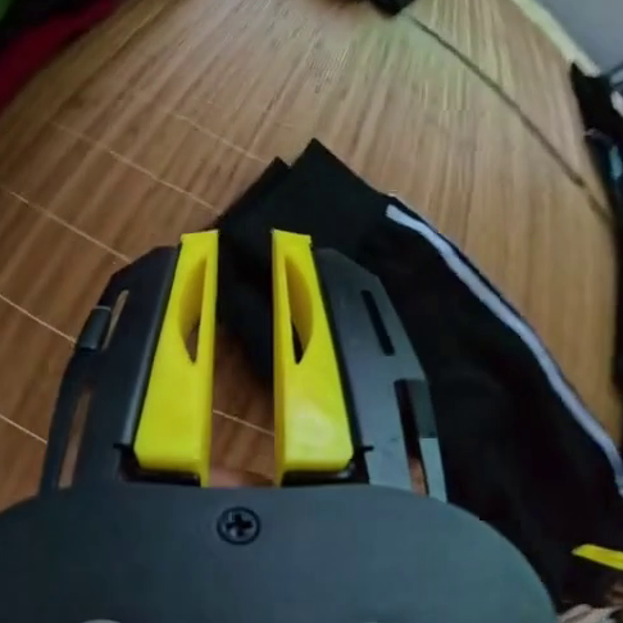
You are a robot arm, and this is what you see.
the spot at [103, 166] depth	256 millimeters.
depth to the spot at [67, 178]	241 millimeters.
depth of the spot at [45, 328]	224 millimeters.
